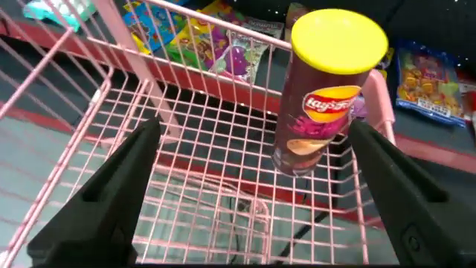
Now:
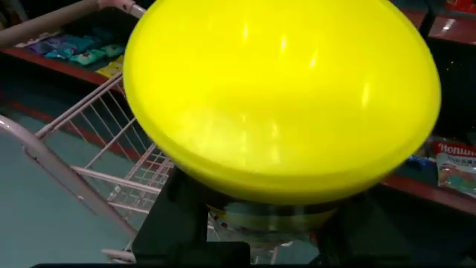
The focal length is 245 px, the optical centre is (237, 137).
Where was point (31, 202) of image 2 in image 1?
out of view
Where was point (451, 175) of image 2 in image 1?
out of view
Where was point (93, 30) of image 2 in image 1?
out of view
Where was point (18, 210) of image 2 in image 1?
out of view
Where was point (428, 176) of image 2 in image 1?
[463, 140]
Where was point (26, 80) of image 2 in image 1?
out of view
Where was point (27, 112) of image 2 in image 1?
out of view
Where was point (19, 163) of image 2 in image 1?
out of view
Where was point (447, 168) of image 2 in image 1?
out of view
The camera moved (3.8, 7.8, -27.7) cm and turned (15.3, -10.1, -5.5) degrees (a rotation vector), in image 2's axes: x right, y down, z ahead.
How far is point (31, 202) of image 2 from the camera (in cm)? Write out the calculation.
Match in image 1: out of view, so can't triangulate
Depth by eye ≈ 113.3 cm
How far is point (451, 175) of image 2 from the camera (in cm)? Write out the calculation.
Match in image 1: out of view, so can't triangulate
Depth by eye ≈ 68.2 cm
